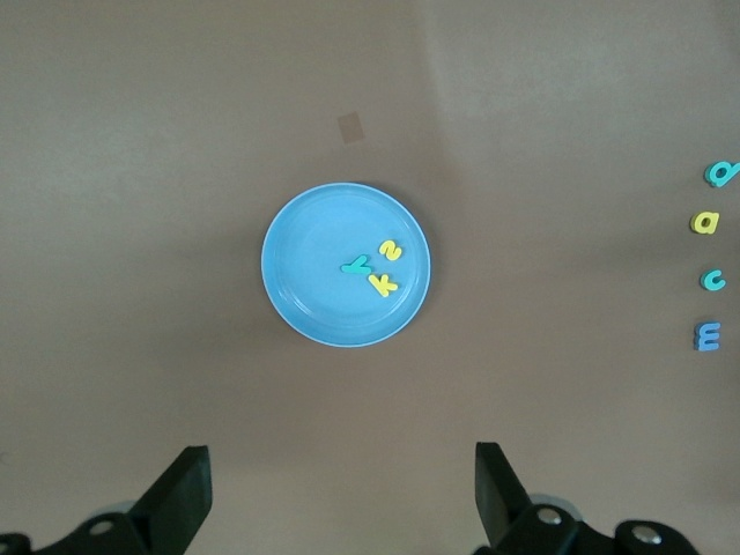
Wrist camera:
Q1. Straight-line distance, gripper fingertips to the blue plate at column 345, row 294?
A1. approx. 39.3 cm

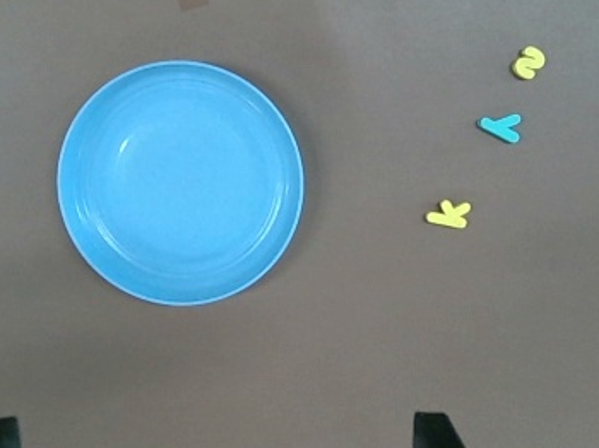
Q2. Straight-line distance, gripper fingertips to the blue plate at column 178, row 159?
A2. approx. 39.7 cm

